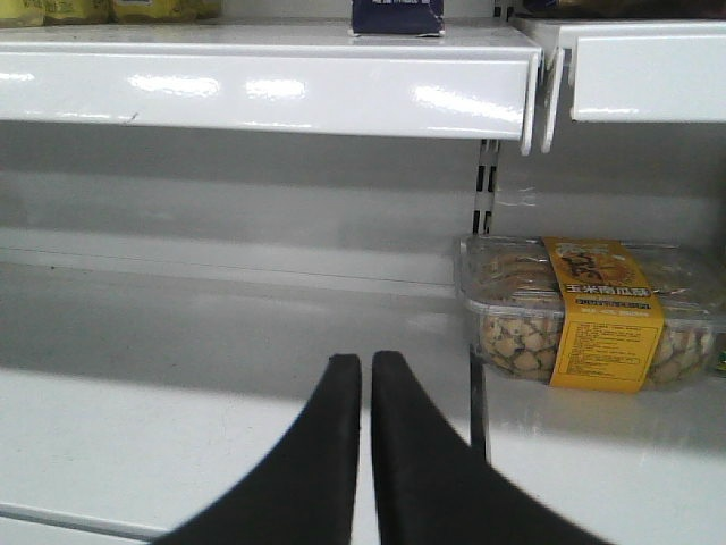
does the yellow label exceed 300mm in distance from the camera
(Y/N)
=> Y.
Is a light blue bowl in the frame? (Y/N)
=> N.
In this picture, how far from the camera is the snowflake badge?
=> I can't see the snowflake badge here.
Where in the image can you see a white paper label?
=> I don't see a white paper label.
